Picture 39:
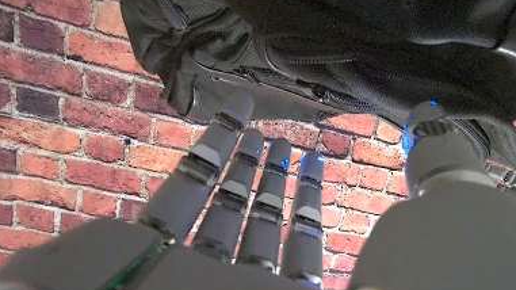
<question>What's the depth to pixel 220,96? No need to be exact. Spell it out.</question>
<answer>forty-three centimetres</answer>
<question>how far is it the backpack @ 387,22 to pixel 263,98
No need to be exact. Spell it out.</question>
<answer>thirty-seven centimetres</answer>
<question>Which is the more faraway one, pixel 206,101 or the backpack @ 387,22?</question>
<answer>pixel 206,101</answer>
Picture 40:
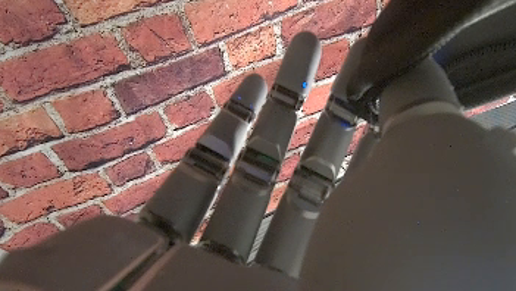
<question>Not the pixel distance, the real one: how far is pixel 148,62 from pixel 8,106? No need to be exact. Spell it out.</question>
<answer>twenty-one centimetres</answer>
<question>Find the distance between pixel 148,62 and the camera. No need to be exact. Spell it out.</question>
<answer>fifty-seven centimetres</answer>
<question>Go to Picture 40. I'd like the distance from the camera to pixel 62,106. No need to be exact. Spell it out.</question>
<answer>fifty-eight centimetres</answer>
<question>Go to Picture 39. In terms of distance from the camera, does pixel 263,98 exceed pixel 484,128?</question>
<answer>yes</answer>
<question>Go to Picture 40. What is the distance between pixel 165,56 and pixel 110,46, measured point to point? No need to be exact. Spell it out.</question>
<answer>eight centimetres</answer>
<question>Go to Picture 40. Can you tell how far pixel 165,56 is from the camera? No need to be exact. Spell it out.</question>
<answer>fifty-seven centimetres</answer>
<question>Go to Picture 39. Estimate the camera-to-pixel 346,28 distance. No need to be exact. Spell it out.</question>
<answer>fourteen centimetres</answer>
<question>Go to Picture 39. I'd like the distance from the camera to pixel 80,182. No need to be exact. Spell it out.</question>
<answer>eighty-one centimetres</answer>
